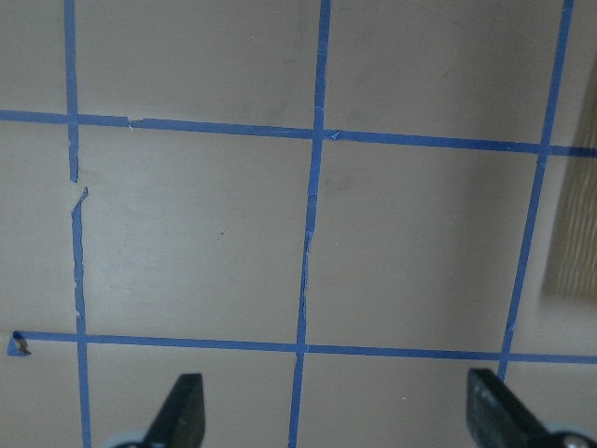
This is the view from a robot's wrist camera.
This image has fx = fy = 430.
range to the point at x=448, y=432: 52.2 centimeters
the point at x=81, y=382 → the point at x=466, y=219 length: 46.7 centimeters
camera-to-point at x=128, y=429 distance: 50.8 centimeters
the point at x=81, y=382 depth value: 49.3 centimeters
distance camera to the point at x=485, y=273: 47.8 centimeters
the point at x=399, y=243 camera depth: 46.7 centimeters
